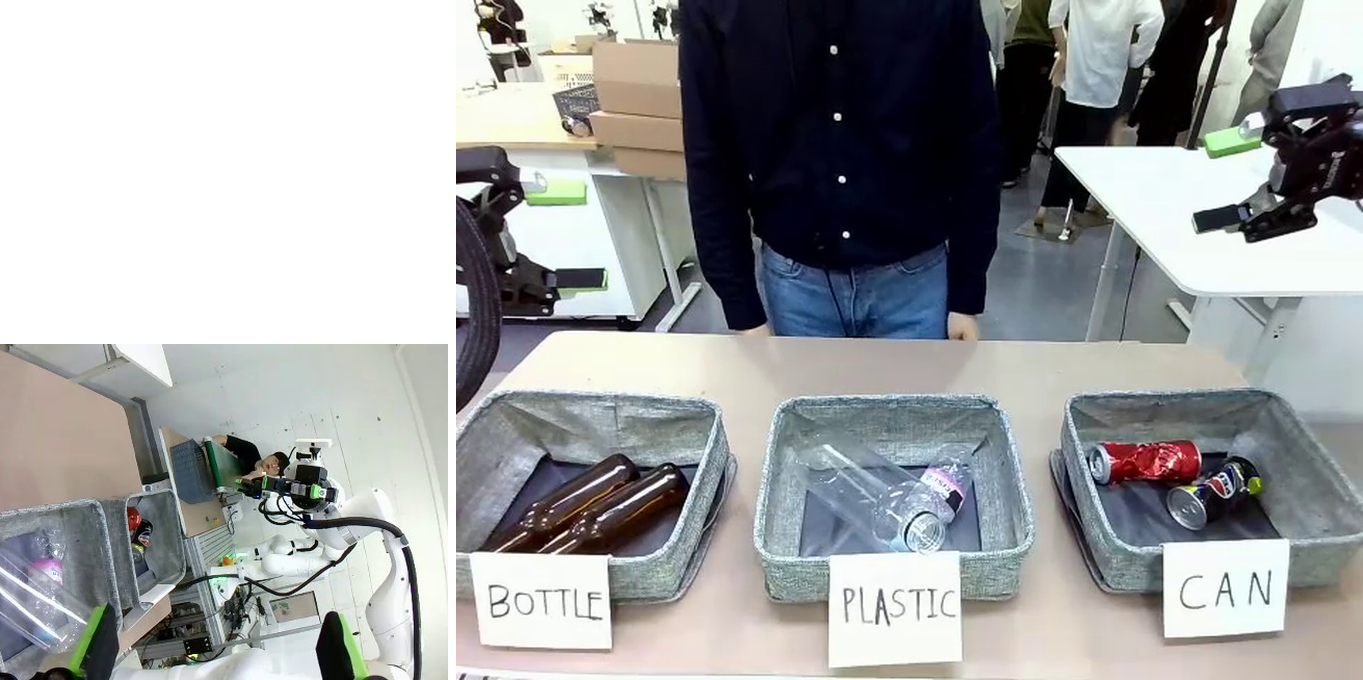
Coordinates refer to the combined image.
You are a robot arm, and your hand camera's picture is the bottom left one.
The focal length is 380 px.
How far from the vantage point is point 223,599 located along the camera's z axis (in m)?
1.922

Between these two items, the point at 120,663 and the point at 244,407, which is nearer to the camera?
the point at 120,663

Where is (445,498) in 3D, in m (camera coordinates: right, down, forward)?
(1.859, -0.127, 2.785)

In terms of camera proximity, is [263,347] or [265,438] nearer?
[263,347]

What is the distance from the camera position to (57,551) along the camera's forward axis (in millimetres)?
582

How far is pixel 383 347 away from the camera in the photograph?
3.022 metres

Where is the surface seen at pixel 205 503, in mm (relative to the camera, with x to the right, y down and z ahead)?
(-108, -49, 2187)

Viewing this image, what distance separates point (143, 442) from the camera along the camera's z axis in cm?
339.5

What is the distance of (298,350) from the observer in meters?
3.224

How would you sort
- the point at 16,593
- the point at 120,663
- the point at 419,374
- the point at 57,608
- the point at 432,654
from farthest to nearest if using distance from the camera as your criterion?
the point at 432,654, the point at 419,374, the point at 120,663, the point at 57,608, the point at 16,593

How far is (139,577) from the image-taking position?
86.1 cm

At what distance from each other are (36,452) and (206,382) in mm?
3060

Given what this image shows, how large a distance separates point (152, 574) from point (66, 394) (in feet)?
1.569

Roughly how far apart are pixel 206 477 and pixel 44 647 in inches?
63.32

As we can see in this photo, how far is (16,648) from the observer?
1.464 feet

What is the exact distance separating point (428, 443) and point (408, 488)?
44.3 cm

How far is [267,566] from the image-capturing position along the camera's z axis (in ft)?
6.128
